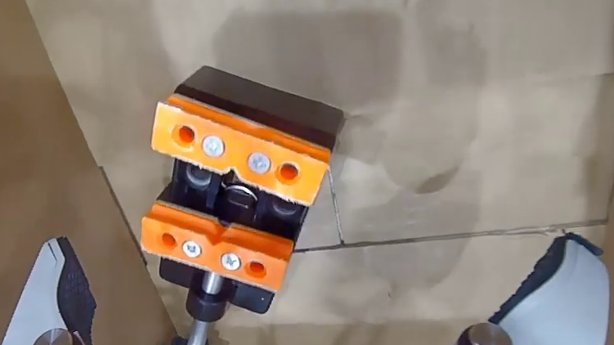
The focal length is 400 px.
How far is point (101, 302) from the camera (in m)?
0.183
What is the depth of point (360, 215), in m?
0.186
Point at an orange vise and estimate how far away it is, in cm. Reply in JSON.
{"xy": [250, 148], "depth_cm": 12.5}
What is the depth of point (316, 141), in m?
0.132
